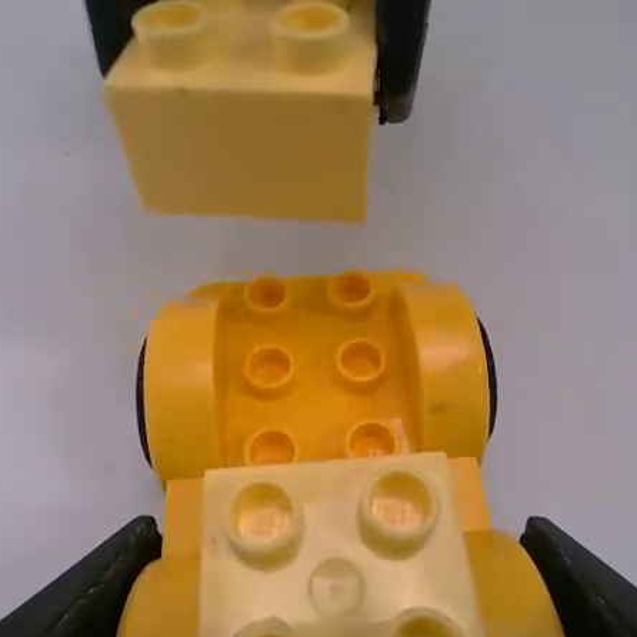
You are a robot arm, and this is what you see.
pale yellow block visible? yes
